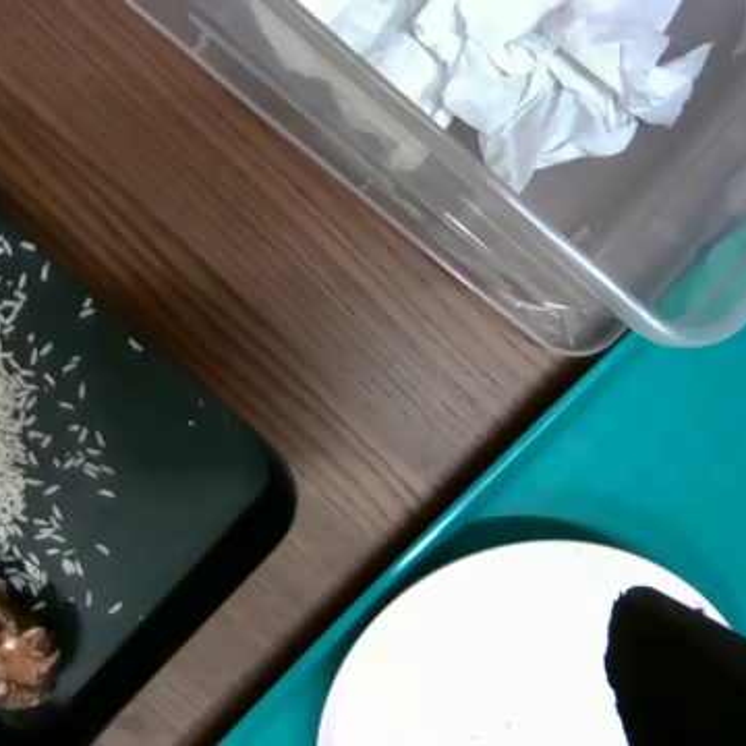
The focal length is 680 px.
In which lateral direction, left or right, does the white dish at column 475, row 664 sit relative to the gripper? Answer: Right.
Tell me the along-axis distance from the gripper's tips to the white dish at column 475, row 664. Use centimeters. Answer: 14 cm.
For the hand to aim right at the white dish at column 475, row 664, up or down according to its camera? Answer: Down.
